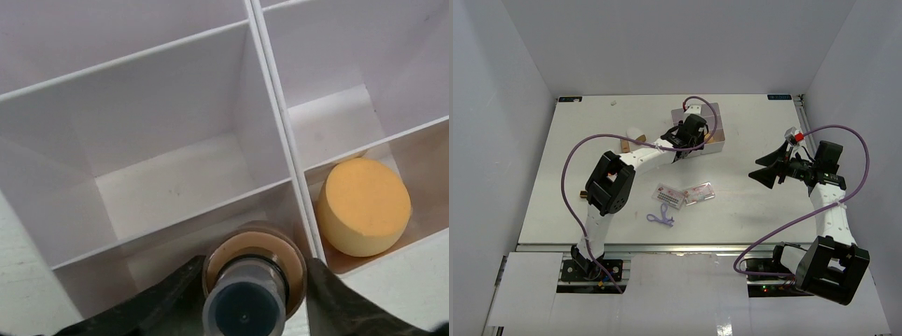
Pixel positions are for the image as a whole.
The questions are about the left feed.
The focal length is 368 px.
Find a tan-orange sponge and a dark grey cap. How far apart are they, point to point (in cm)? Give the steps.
Tan-orange sponge: at (362, 206), depth ≈ 15.3 cm
Dark grey cap: at (245, 309), depth ≈ 10.6 cm
Offset across the image ≈ 5.6 cm
Depth offset = 15.3 − 10.6 = 4.7 cm
Total distance = √(offset across the image² + depth offset²) = √(5.6² + 4.7²) = 7.3 cm
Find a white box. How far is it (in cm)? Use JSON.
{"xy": [276, 118], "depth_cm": 13.0}
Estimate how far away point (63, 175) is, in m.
0.16
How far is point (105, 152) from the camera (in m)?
0.18
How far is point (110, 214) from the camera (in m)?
0.21
